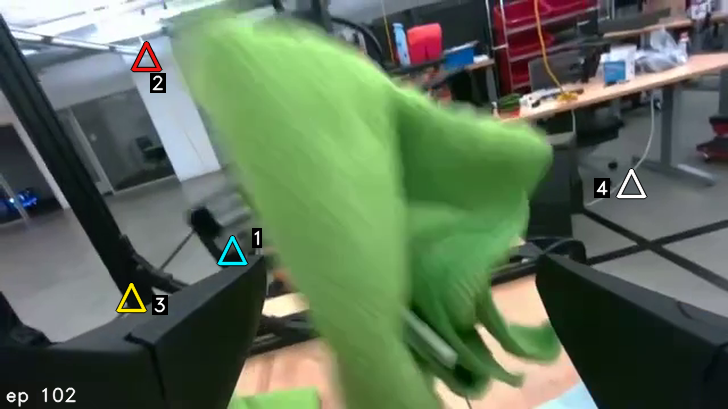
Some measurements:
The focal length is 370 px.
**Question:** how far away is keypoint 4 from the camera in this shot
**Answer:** Seen from the camera, keypoint 4 lies at a depth of 2.68 m.

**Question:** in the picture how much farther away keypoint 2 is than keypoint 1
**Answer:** Measured from the camera, keypoint 2 sits behind keypoint 1 by 4.71 m.

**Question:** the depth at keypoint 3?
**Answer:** Keypoint 3 is at a depth of 0.63 m.

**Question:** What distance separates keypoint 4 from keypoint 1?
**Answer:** The distance separating keypoint 4 and keypoint 1 is roughly 3.21 m.

